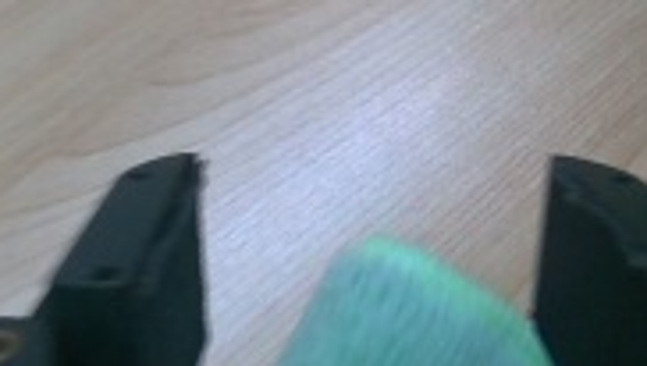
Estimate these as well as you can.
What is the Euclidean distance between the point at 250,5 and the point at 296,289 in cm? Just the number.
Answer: 8.0
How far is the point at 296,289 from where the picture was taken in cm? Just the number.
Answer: 18.1
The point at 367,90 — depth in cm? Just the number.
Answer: 20.5
